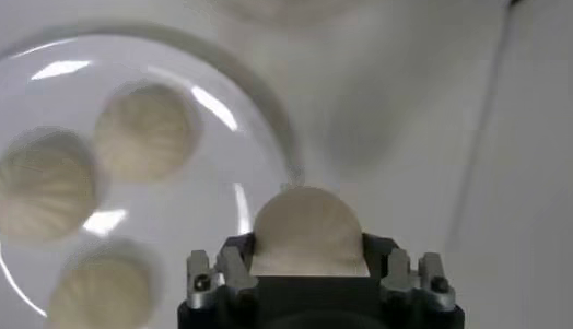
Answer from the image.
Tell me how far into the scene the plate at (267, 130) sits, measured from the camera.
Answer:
344 mm.
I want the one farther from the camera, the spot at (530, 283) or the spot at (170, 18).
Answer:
The spot at (530, 283).
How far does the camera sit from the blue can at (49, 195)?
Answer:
Not in this picture.
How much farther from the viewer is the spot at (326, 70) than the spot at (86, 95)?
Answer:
54 mm.
